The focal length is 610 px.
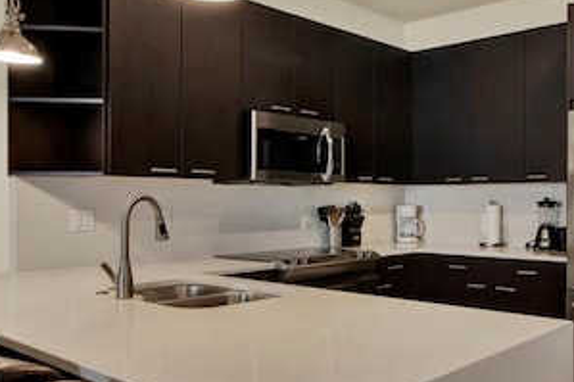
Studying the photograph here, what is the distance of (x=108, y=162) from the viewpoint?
316 cm

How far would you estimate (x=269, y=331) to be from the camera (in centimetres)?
167

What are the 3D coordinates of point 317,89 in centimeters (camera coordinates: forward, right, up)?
(407, 22, 66)

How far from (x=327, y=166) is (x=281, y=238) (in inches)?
26.6

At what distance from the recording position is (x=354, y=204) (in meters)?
4.59

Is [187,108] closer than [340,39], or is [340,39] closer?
[187,108]

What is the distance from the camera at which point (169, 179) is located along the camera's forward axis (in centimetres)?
372

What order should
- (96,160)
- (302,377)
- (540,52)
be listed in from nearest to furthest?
(302,377) → (96,160) → (540,52)

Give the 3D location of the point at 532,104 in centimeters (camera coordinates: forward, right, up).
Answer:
(397, 168, 60)

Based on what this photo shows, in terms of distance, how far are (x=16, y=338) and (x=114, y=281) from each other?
723 mm

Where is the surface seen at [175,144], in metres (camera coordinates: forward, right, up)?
(3.40, -0.55, 0.24)

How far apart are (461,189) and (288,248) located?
58.5 inches

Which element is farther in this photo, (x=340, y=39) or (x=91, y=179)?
(x=340, y=39)

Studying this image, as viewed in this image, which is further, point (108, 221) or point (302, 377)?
point (108, 221)

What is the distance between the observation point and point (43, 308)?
85.1 inches

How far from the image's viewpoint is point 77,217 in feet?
11.2

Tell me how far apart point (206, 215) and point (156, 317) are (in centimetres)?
200

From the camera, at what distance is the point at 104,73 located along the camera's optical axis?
319cm

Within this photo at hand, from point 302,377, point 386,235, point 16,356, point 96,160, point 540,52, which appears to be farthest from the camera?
point 386,235

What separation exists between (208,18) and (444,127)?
193 cm

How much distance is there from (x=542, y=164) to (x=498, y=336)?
2.74 meters

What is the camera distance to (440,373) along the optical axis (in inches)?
47.6

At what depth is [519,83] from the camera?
405 centimetres
